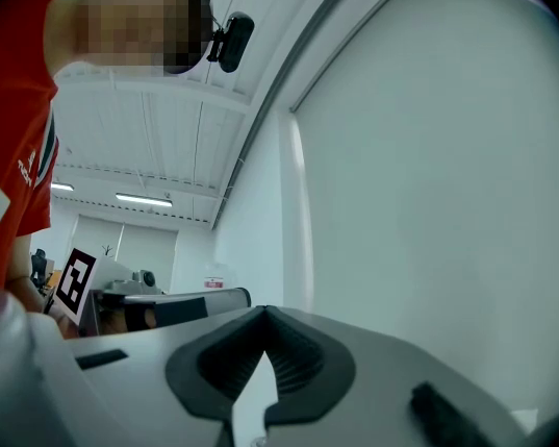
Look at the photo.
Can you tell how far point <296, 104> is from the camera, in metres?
1.232
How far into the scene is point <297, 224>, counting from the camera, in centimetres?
82.3
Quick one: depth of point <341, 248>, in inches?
25.2
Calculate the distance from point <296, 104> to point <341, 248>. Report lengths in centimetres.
131.4
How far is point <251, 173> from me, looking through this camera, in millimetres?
1575
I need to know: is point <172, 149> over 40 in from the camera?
Yes
